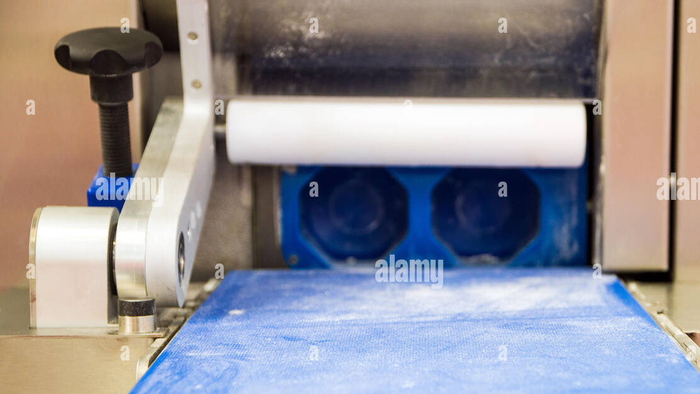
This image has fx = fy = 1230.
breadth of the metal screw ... 54 millimetres
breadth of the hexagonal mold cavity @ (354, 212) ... 71 millimetres
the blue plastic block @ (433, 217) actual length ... 200 millimetres
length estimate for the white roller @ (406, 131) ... 217 millimetres
